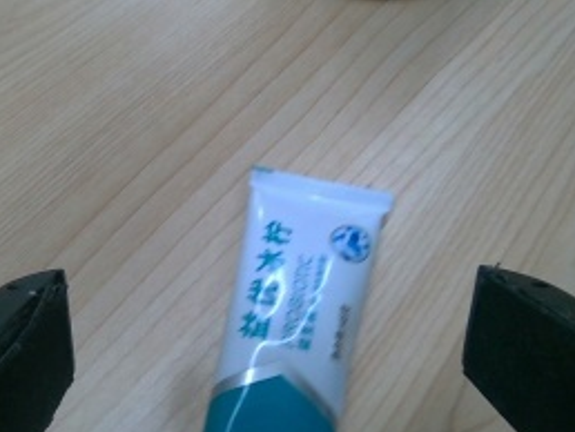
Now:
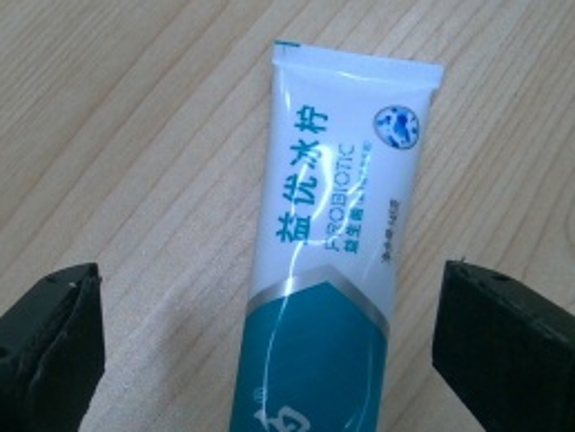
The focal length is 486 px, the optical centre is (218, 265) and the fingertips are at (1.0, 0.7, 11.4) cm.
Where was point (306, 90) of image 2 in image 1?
[276, 207]
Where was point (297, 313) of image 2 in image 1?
[254, 402]
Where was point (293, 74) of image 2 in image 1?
[265, 194]
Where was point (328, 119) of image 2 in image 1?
[292, 233]
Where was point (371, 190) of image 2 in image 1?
[324, 296]
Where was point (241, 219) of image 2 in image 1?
[215, 314]
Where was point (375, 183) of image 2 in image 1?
[329, 290]
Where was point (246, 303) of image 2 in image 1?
[211, 389]
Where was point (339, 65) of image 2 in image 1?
[305, 189]
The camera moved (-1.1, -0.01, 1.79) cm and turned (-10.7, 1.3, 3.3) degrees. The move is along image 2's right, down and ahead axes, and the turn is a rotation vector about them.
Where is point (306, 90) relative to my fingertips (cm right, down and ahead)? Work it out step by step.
Match in image 1: (276, 207)
Lens distortion: small
Corrected for the turn = (276, 207) rotated by (10.7, -1.3, -3.3) degrees = (261, 109)
Shift in x = 261 − 306 = -45 px
Pixels from centre = 261 − 218 = 43 px
Depth = (focal length × move right − pixels from centre × move ahead) / shift = (486 × (-1.1) − 43 × 1.79) / (-45) = (-534.6 − 76.97) / (-45) = -611.57 / (-45) = 13.6 cm
Right of the camera = (x − centre x) × depth / focal length = (306 − 218) × 13.6 / 486 = 2.5 cm
Down from the camera = (y − centre y) × depth / focal length = (90 − 265) × 13.6 / 486 = -4.9 cm
From the fingertips = (right, down, depth) − fingertips = (2.5, -4.9, 13.6) − (1.0, 0.7, 11.4) = (1.5, -5.6, 2.2) cm
Between the fingers? no
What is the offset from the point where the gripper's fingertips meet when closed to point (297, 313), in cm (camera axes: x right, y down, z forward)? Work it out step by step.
Match in image 1: (254, 402)
Lens distortion: small
Corrected for the turn = (254, 402) rotated by (10.7, -1.3, -3.3) degrees = (247, 306)
Shift in x = 247 − 297 = -50 px
Pixels from centre = 247 − 218 = 29 px
Depth = (focal length × move right − pixels from centre × move ahead) / shift = (486 × (-1.1) − 29 × 1.79) / (-50) = (-534.6 − 51.91) / (-50) = -586.51 / (-50) = 11.7 cm
Right of the camera = (x − centre x) × depth / focal length = (297 − 218) × 11.7 / 486 = 1.9 cm
Down from the camera = (y − centre y) × depth / focal length = (313 − 265) × 11.7 / 486 = 1.2 cm
From the fingertips = (right, down, depth) − fingertips = (1.9, 1.2, 11.7) − (1.0, 0.7, 11.4) = (0.9, 0.5, 0.3) cm
Between the fingers? yes
